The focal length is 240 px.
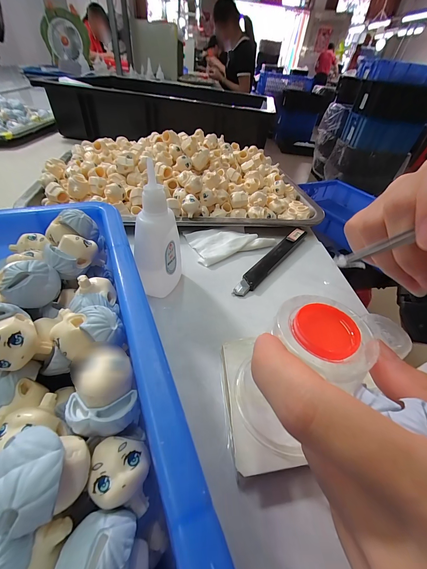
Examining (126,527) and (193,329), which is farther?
(193,329)

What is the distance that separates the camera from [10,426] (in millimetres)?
83

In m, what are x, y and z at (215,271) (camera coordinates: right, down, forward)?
(0.002, -0.012, 0.233)

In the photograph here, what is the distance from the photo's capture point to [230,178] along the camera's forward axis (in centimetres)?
33.0

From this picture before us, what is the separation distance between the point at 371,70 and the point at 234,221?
2.513m

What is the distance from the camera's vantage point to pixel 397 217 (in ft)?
0.370

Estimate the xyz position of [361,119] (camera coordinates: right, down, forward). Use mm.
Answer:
(1236, -1378, 2026)

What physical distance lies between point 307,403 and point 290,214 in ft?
0.890

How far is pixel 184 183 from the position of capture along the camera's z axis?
271mm

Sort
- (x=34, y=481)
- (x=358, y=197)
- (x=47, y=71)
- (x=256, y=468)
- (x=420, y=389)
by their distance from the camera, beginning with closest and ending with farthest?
1. (x=34, y=481)
2. (x=420, y=389)
3. (x=256, y=468)
4. (x=358, y=197)
5. (x=47, y=71)

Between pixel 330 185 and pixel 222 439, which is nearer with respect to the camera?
pixel 222 439

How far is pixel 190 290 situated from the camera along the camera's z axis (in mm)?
211

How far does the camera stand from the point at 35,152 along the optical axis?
1.450ft

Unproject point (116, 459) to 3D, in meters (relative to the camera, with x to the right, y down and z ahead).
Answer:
(-0.032, 0.057, 0.079)

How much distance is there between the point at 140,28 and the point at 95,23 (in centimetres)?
92.4

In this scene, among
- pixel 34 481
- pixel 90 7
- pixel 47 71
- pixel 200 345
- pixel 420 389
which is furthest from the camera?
pixel 90 7

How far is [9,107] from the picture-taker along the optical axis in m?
0.487

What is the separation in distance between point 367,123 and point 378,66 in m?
0.358

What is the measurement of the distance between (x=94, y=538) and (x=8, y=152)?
0.555 meters

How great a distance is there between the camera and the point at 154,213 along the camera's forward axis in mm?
162

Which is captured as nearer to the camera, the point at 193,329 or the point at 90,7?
the point at 193,329

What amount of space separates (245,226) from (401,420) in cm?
23.2

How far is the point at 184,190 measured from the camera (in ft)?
0.899
